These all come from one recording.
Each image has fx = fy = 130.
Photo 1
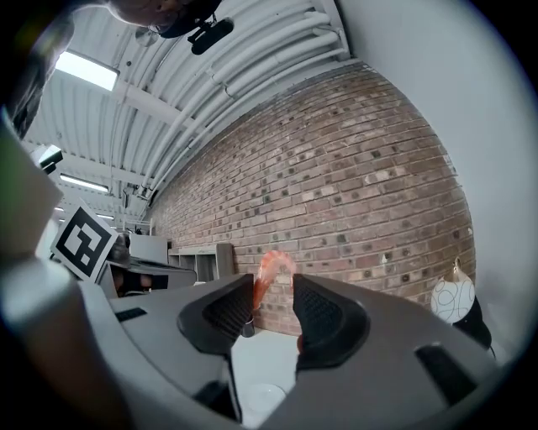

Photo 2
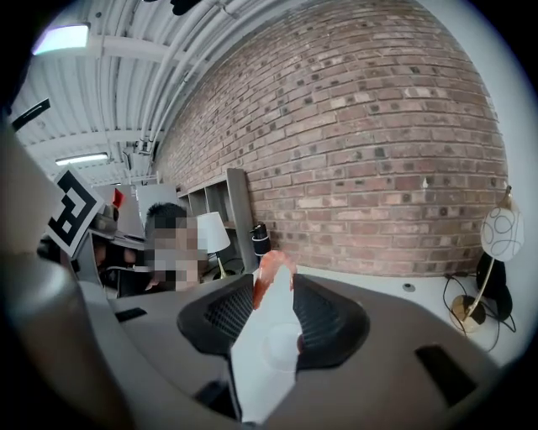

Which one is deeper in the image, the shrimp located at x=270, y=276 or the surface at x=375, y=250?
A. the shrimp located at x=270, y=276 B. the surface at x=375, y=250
B
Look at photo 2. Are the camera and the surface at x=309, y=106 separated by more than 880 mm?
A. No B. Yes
A
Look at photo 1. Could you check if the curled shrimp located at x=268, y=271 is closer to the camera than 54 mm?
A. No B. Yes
A
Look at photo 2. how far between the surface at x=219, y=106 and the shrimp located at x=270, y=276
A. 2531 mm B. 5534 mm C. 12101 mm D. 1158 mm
D
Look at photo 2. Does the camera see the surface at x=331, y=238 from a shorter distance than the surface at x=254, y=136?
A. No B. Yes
B
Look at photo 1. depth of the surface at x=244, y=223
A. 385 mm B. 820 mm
B
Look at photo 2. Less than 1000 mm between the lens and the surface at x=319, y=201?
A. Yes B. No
A
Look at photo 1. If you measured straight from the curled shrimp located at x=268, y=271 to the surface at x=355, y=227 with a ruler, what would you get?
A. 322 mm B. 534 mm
B
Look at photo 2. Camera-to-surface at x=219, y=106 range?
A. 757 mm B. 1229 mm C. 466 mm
A
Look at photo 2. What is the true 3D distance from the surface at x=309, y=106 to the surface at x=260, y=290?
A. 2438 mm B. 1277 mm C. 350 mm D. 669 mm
D
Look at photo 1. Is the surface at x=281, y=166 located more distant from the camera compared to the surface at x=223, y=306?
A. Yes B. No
A
